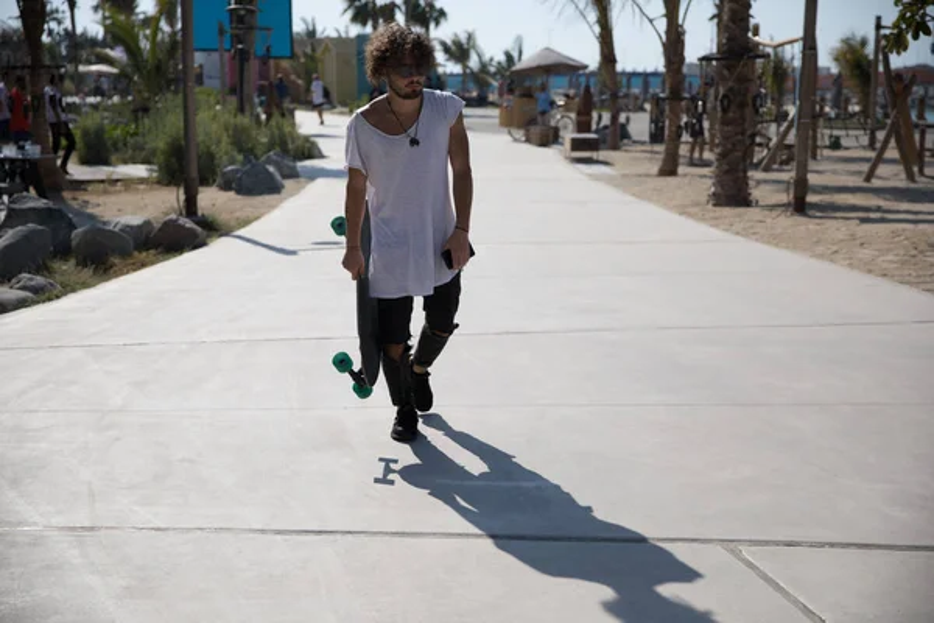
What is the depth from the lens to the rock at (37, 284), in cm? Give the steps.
Opposite edges: (13, 277), (60, 290)
Real size across the view ≈ 34.0 cm
Apparent size = √((60 - 13)² + (290 - 277)²) = 49 px
Focal length ≈ 1160 px
Distance = focal length × real size / apparent size = 1160 × 34.0 / 49 = 804.9 cm
